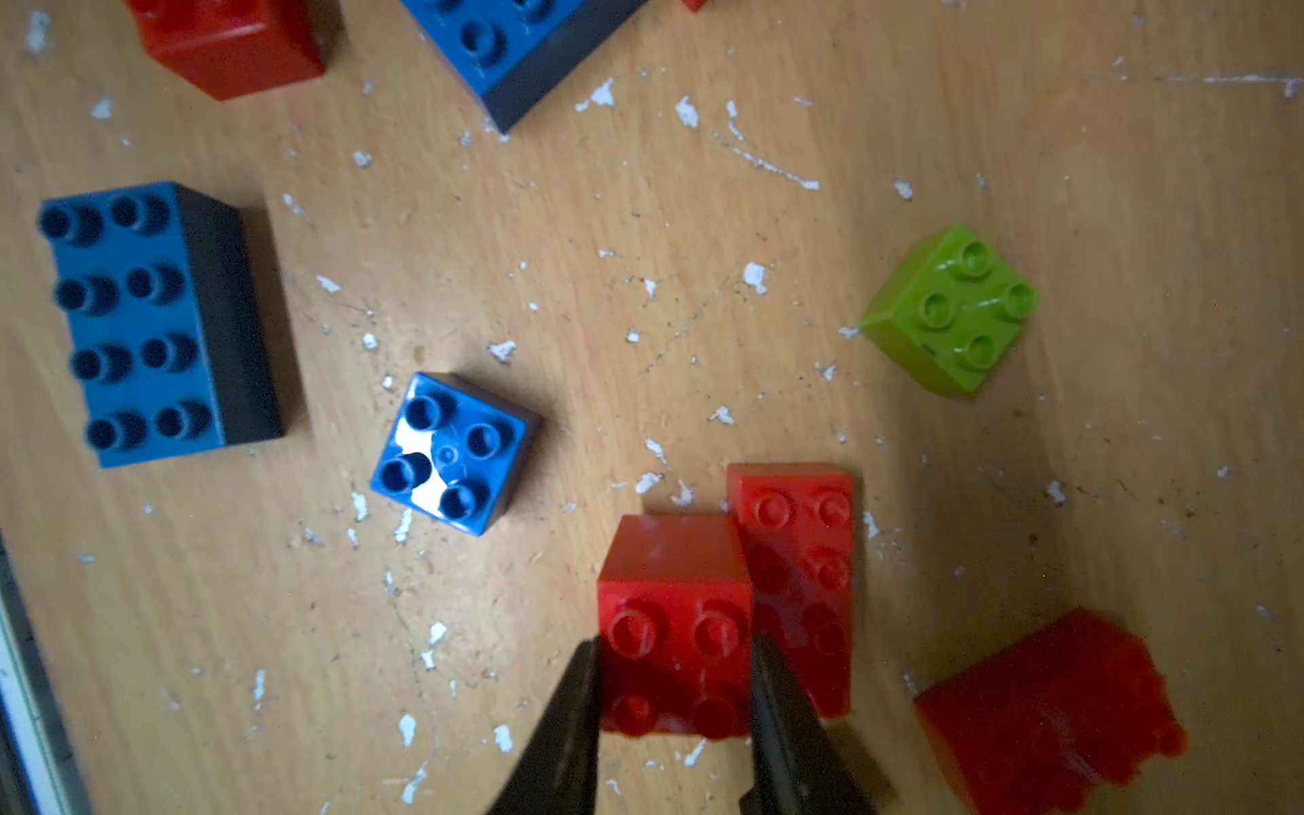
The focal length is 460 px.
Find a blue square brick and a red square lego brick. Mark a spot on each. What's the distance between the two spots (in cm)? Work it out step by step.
Blue square brick: pixel (459, 437), depth ≈ 11.6 cm
Red square lego brick: pixel (672, 581), depth ≈ 8.8 cm
Offset across the image ≈ 5.9 cm
Depth offset = 11.6 − 8.8 = 2.8 cm
Total distance = √(offset across the image² + depth offset²) = √(5.9² + 2.8²) = 6.5 cm
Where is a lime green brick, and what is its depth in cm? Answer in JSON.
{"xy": [944, 318], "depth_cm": 11.8}
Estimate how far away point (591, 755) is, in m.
0.09
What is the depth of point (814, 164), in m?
0.14
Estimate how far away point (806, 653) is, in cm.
12.3
